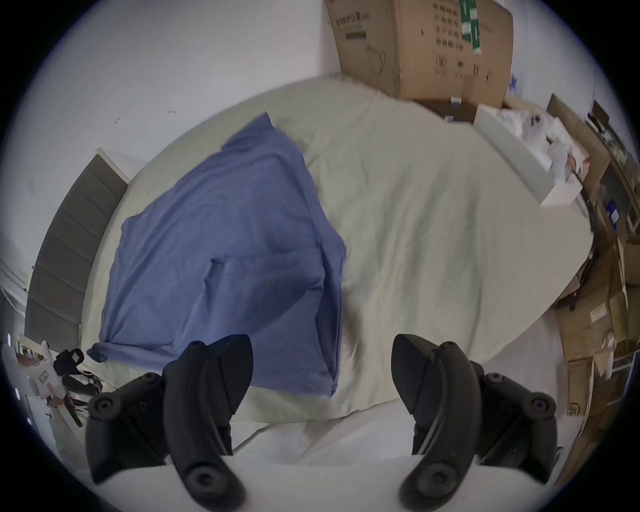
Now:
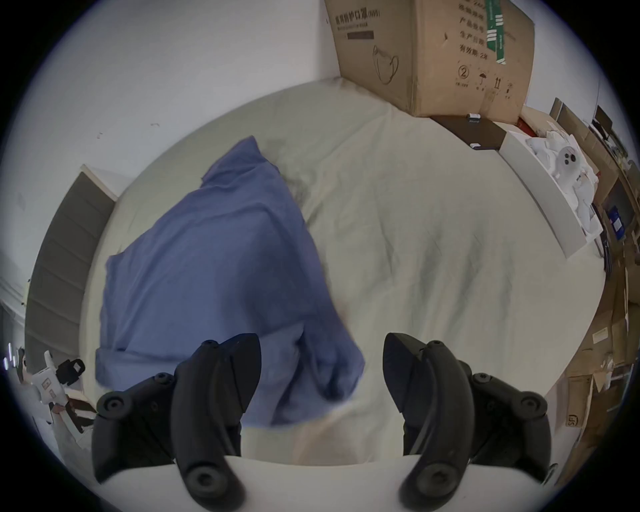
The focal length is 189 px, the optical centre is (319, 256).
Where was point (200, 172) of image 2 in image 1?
[219, 143]
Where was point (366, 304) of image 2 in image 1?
[351, 207]
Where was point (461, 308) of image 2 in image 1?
[429, 212]
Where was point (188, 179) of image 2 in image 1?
[208, 150]
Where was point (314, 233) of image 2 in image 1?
[314, 169]
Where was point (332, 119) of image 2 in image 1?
[331, 102]
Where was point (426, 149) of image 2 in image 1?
[405, 120]
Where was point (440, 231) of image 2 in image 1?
[410, 166]
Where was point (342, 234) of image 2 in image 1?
[334, 168]
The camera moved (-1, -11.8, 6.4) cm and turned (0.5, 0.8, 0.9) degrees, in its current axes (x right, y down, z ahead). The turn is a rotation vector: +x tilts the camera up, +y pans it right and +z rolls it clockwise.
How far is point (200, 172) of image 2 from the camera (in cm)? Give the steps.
Match in image 1: (219, 143)
Lens distortion: too large to triangulate
Depth by eye ≈ 39.8 cm
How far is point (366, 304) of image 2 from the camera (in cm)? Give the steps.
Match in image 1: (351, 207)
Lens distortion: small
With the camera's turn undone = (351, 207) rotated by (-0.5, -0.8, -0.9) degrees = (347, 208)
Disparity in y = 208 − 304 = -96 px
Pixels from centre = 208 − 256 = -48 px
Depth = (focal length × move down − pixels from centre × move ahead) / disparity = (189 × (-11.8) − (-48) × 6.4) / (-96) = (-2230.2 − (-307.2)) / (-96) = -1923 / (-96) = 20.0 cm
